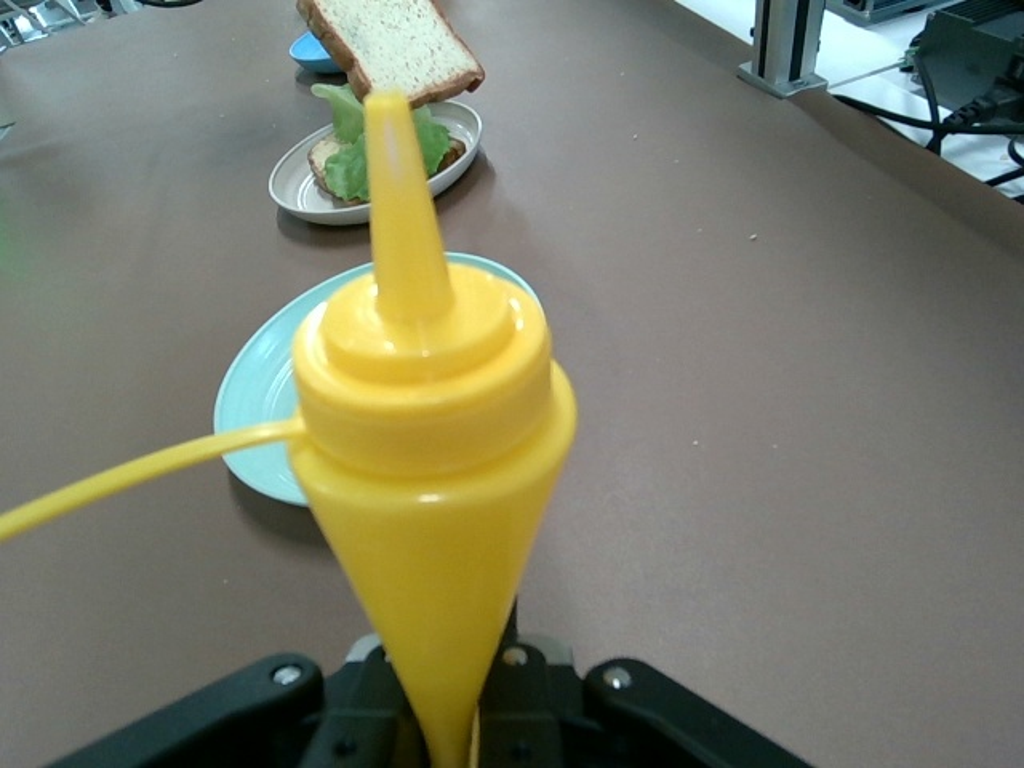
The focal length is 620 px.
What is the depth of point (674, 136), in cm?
51.7
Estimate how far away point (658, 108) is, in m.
0.557
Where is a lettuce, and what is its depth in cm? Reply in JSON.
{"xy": [346, 176], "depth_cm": 50.9}
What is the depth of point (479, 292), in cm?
8.6
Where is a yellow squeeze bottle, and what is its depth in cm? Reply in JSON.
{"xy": [439, 404], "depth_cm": 7.7}
